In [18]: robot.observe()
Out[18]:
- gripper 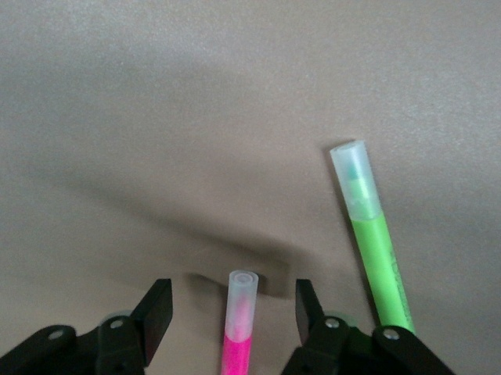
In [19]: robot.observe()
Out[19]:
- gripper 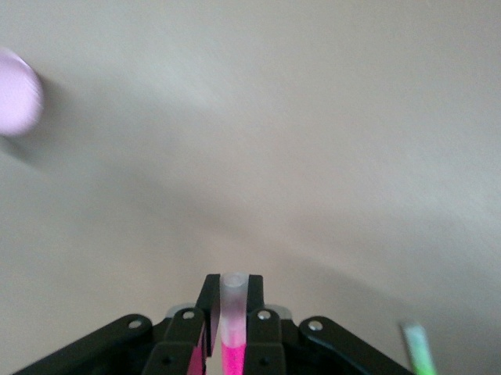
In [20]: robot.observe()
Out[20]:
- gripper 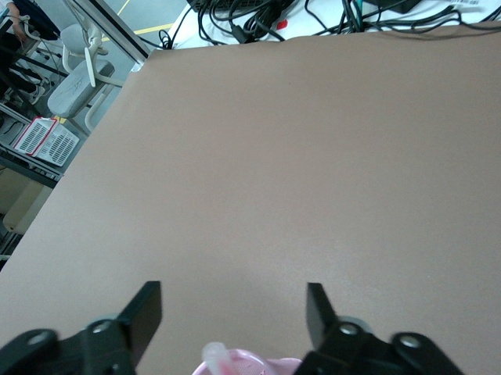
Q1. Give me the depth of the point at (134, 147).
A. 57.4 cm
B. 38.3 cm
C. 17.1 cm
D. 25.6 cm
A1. A

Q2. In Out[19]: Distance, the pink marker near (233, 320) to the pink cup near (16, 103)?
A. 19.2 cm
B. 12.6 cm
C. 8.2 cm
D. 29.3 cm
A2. D

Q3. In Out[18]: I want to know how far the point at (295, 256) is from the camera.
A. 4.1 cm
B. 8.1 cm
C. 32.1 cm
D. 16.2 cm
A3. D

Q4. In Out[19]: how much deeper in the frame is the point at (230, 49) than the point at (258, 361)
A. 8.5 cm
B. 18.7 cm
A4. B

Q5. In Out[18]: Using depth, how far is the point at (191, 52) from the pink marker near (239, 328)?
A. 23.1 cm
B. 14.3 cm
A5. B

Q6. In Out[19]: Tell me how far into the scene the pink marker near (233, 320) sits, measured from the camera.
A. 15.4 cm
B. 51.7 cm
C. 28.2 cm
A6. A

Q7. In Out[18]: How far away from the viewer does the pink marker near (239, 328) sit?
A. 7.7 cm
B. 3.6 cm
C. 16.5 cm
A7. C

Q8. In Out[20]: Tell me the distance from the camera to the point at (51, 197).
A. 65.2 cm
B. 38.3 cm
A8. A

